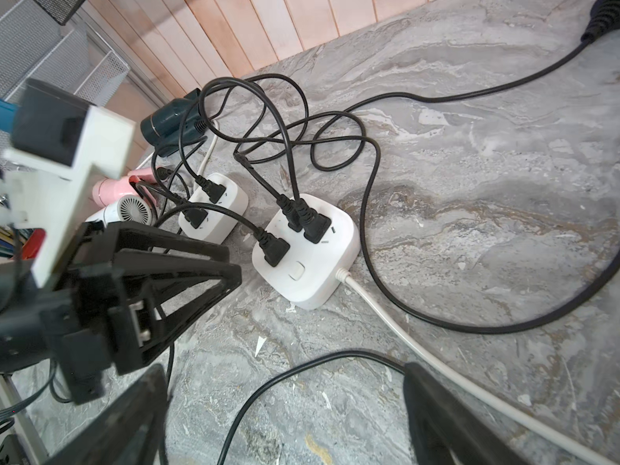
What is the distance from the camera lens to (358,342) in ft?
0.77

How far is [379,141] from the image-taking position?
1.063ft

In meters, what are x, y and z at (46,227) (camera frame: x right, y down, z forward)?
(-0.137, -0.002, 0.125)

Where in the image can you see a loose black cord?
(292, 371)

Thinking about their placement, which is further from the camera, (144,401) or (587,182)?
(587,182)

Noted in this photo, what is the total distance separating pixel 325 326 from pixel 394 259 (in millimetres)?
87

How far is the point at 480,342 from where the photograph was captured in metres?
0.20

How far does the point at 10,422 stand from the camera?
398mm

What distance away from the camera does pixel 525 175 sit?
237 mm

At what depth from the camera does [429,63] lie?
0.34 meters

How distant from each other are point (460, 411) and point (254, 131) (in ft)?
1.52

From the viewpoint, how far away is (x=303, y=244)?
0.876ft

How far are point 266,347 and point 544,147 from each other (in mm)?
300

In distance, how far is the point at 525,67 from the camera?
281 mm

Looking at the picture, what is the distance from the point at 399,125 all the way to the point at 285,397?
0.30 meters

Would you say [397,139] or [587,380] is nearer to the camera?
[587,380]

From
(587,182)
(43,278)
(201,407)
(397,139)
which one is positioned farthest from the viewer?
(397,139)

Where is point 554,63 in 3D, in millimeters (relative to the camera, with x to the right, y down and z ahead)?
(229, -149, 269)
